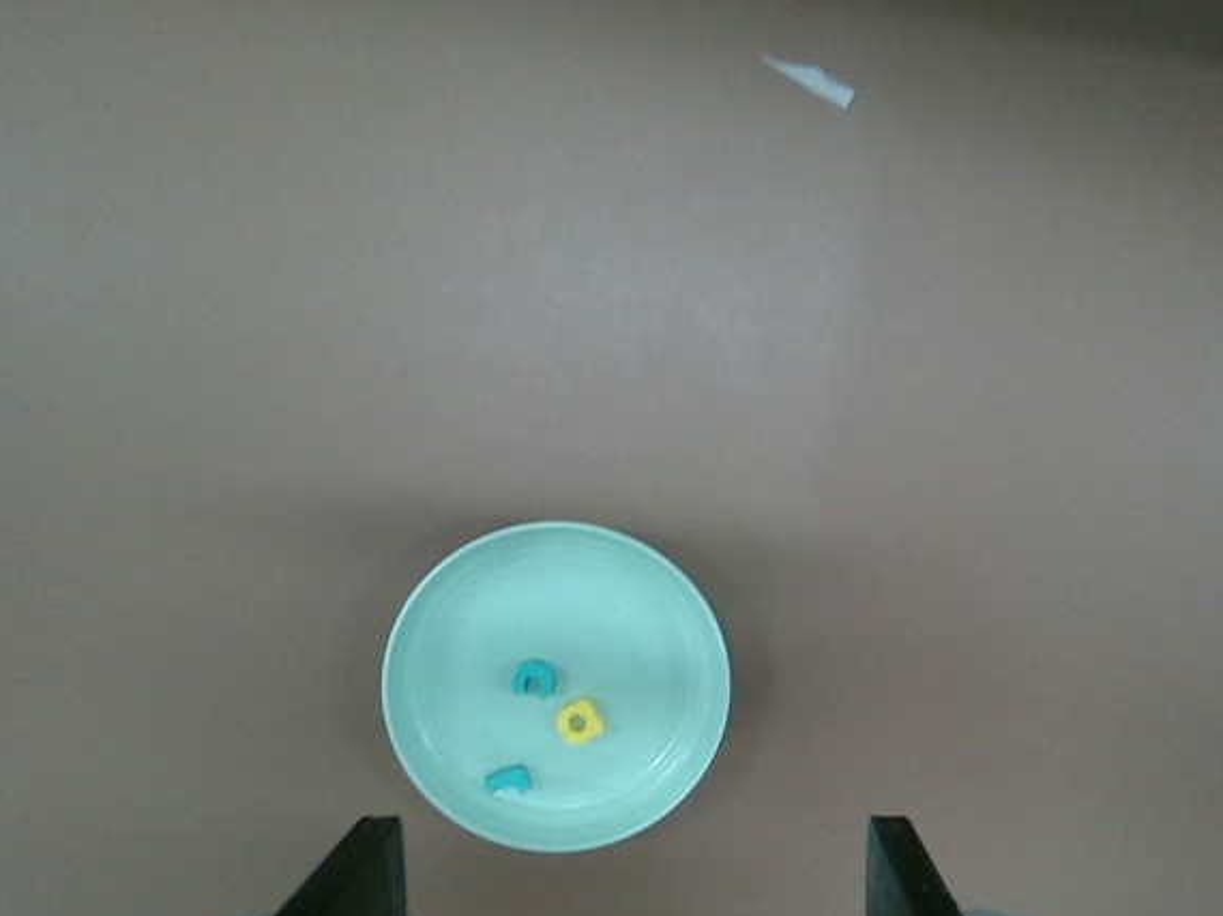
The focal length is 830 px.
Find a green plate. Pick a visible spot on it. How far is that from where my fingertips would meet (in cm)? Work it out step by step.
Where the fingertips would meet: pixel (636, 838), depth ≈ 16.4 cm
Green plate: pixel (580, 599), depth ≈ 49.1 cm
Forward = object depth − fingertip depth = 49.1 − 16.4 = 32.7 cm
Right of the fingertips ≈ -5.4 cm
Down from the fingertips ≈ -1.8 cm
Total distance = √(forward² + right² + down²) = √(32.7² + (-5.4)² + (-1.8)²) = 33.2 cm
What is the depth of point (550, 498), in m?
0.48
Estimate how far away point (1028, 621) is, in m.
0.52
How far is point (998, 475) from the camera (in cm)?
50.5
